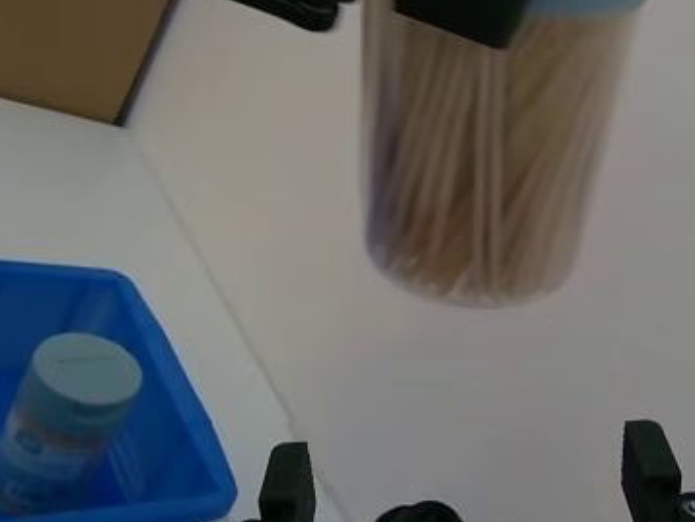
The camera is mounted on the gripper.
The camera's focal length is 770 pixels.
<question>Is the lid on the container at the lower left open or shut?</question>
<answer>Shut</answer>
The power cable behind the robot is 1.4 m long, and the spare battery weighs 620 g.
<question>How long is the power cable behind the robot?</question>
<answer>1.4 m</answer>
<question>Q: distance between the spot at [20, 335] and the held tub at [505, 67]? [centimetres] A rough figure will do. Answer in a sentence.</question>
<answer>The straight-line distance between the spot at [20, 335] and the held tub at [505, 67] is 40 centimeters.</answer>
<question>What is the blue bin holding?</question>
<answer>A small container with a pale blue-green lid is in the blue bin.</answer>
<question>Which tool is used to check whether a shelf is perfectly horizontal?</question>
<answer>A spirit level</answer>
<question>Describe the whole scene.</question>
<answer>A clear container packed with thin wooden sticks is near the top of the view, above a pale surface, with dark gripper parts at the edges. A blue bin on the left has a lidded container in it. Part of a brown, box-like object shows in the top left corner.</answer>
